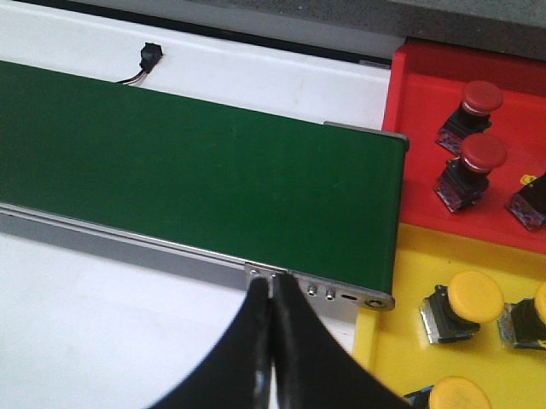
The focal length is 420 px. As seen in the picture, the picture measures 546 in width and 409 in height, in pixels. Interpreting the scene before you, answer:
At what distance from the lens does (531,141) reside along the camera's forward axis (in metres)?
0.46

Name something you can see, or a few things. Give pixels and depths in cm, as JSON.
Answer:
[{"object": "red tray", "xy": [417, 128], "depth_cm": 47.4}, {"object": "yellow tray", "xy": [388, 350], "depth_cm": 34.6}]

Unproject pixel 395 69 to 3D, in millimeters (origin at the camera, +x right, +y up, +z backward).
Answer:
(144, 144, -486)

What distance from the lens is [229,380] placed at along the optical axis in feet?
0.22

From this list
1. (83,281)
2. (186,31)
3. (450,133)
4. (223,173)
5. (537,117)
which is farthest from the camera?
(186,31)

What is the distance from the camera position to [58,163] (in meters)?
0.36

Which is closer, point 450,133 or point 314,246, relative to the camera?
point 314,246

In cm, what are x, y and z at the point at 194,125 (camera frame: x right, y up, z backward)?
(-7.0, 6.3, -38.4)

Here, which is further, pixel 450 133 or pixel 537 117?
pixel 537 117

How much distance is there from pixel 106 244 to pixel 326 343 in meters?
0.36

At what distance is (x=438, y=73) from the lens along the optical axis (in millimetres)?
510

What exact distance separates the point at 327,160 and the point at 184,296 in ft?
0.57

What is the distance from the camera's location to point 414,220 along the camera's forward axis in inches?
14.83

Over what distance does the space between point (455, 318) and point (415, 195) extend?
14.7cm

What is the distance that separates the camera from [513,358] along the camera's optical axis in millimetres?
343

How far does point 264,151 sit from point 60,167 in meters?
0.17

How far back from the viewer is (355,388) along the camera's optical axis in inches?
2.54

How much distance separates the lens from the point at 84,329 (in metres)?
0.36
